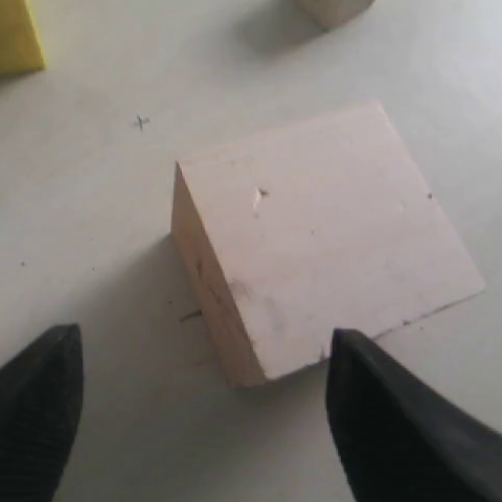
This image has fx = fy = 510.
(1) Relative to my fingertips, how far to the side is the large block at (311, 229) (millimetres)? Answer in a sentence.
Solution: Centering the tool tip on the large block at (311, 229) calls for a sideways translation of 32 millimetres to the right.
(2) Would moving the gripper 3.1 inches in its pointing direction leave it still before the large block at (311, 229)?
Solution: no
